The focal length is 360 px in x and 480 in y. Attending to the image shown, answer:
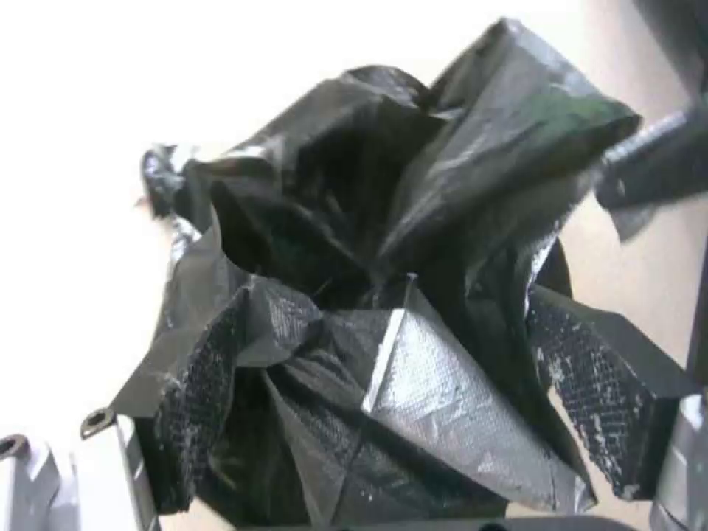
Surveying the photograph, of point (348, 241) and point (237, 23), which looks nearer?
point (348, 241)

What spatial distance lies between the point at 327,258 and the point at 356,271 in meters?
0.012

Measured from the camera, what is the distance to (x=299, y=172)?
0.461ft

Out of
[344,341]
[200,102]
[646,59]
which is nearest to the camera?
[344,341]

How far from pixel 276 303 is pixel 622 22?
2.028 ft

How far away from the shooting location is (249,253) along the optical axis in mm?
148

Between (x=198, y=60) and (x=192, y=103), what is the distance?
0.031 meters

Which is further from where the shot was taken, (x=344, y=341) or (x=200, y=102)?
(x=200, y=102)

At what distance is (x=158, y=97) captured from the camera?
303 mm

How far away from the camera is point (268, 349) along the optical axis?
129mm

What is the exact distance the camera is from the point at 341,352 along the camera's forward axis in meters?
0.132

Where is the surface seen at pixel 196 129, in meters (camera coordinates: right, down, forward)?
(-0.137, -0.090, 0.308)

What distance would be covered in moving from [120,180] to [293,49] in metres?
0.173

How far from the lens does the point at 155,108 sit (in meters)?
0.301

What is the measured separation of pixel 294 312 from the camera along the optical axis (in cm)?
13.2

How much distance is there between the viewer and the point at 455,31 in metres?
0.408

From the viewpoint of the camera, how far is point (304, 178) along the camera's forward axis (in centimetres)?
14.2

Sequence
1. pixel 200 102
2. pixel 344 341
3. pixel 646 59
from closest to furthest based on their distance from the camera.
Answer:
pixel 344 341
pixel 200 102
pixel 646 59

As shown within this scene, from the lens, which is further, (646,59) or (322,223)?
(646,59)

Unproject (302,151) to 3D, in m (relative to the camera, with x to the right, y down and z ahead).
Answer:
(-0.020, -0.034, 0.139)

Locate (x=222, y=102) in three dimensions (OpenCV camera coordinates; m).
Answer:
(-0.117, -0.110, 0.315)

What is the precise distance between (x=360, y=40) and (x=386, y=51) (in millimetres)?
30

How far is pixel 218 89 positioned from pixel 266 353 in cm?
25.1
